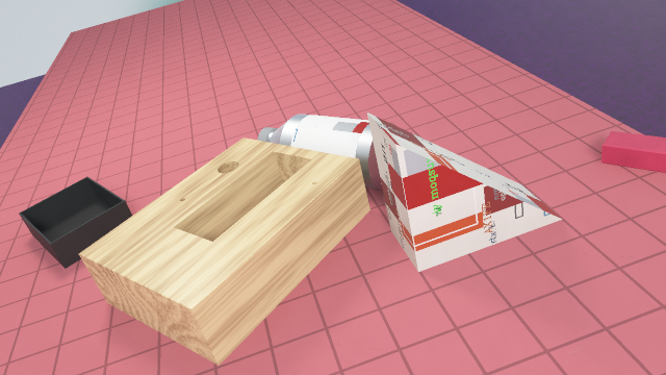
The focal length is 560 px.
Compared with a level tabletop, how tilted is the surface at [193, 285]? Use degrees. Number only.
0
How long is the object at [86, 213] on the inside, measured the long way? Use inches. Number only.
4.1
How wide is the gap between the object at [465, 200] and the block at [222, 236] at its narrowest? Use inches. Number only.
1.5
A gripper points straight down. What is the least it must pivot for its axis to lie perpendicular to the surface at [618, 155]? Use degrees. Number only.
90
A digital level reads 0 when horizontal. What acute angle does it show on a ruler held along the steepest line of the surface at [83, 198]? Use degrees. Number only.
89
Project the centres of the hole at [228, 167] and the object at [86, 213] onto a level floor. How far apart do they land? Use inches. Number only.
7.8
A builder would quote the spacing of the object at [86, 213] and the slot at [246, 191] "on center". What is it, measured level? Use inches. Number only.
9.3
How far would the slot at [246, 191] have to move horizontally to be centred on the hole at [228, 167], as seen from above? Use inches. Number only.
2.3
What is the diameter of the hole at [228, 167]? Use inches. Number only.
0.9
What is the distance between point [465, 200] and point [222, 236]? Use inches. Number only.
7.8
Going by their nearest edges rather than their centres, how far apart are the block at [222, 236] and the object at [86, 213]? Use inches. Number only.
3.3
